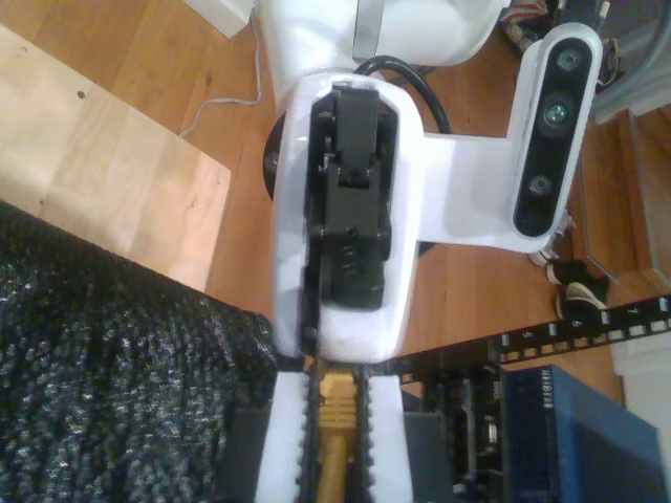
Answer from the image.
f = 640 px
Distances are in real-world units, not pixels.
> How much is the distance from the spot at pixel 603,213 to the spot at pixel 228,330? A rough figure will do.
10ft
> How far away does the spot at pixel 228,330 sit from the point where this was shot? A rough figure will do.
2ft
> Determine the additional camera distance of the spot at pixel 603,213 over the spot at pixel 9,254. A rough figure will do.
9ft
> Tell me which of the spot at pixel 611,327 and the spot at pixel 498,264 sits nearer to the lens.
the spot at pixel 611,327
> Looking at this photo, what's the depth of the spot at pixel 590,209? A rough figure will do.
10ft
> I'm wondering how far the spot at pixel 542,272 is from the spot at pixel 9,254. A rough figure will do.
9ft
> Please report the distance between the lens and the spot at pixel 542,272. A rough figure will do.
10ft
